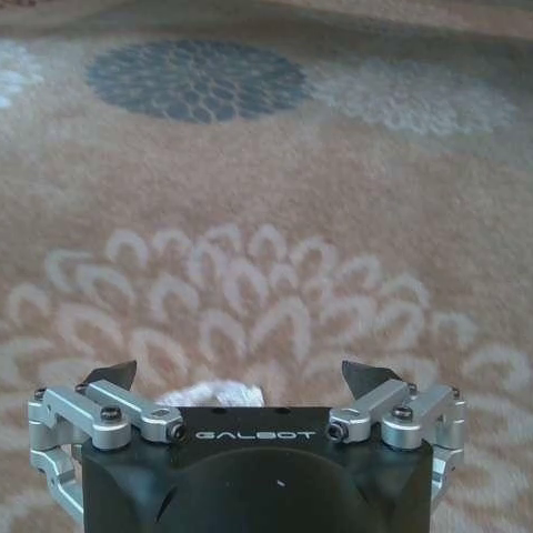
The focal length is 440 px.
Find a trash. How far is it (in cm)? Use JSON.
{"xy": [208, 393], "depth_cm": 28.3}
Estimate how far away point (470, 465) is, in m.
0.257
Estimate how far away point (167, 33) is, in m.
0.877
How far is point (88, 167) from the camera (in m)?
0.485
